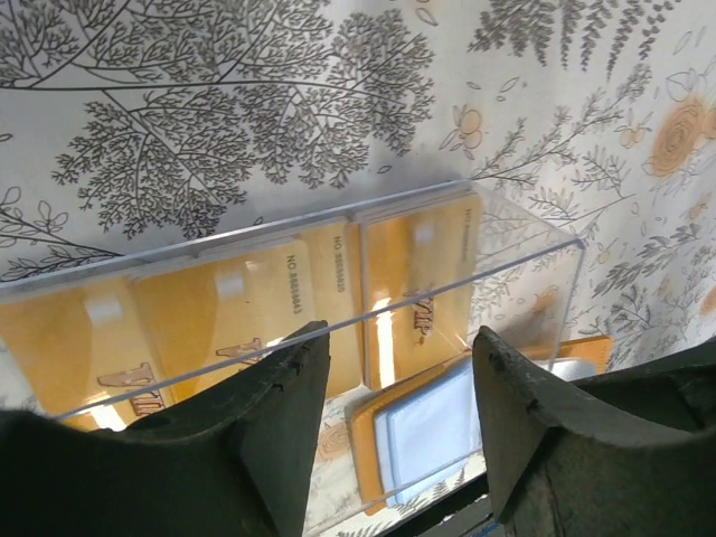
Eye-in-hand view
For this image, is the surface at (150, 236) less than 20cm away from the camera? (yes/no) Yes
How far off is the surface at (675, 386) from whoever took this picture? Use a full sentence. Along the camera's viewing axis, the surface at (675, 386) is 13.9cm out.
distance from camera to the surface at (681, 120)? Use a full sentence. From the lens, the surface at (681, 120) is about 24.9cm away.
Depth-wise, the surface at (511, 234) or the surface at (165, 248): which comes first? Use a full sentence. Looking at the surface at (511, 234) and the surface at (165, 248), the camera sits closer to the surface at (165, 248).
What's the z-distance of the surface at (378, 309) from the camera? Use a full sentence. The distance from the camera to the surface at (378, 309) is 20.0cm.
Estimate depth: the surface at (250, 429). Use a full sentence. Measured from the camera, the surface at (250, 429) is 7.4cm away.
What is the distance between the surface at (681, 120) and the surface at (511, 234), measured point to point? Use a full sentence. The surface at (681, 120) and the surface at (511, 234) sit about 12.3cm from each other.
